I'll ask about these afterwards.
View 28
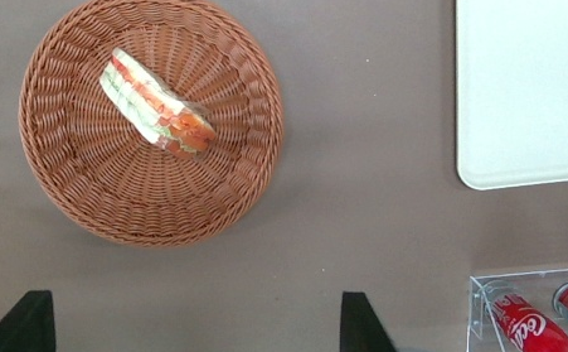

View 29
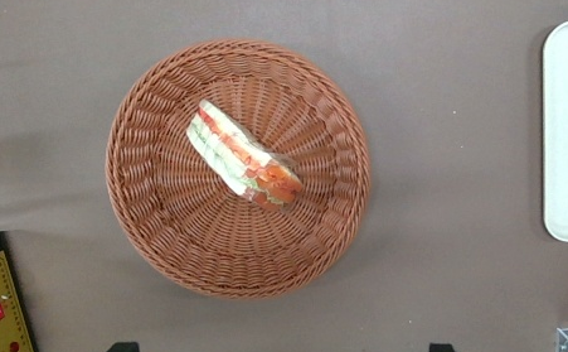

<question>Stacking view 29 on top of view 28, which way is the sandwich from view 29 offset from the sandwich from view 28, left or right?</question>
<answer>right</answer>
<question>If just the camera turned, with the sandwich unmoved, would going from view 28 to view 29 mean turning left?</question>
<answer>yes</answer>
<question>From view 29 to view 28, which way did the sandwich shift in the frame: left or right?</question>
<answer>left</answer>
